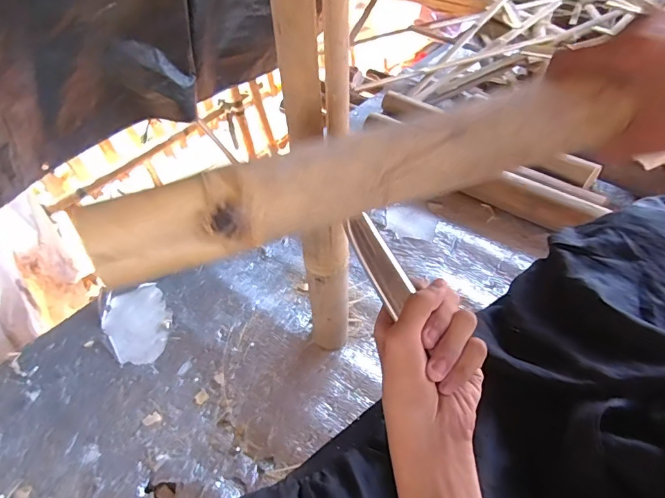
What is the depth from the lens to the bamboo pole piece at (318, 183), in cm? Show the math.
Edge pixels: (87, 251), (628, 96)
Real size parallel to the image plane: about 37.1 cm
Apparent size = sqrt((628 - 87)^2 + (251 - 96)^2) = 563 px
Focal length: about 440 px
Depth = focal length * real size / apparent size = 440 * 37.1 / 563 = 29.0 cm
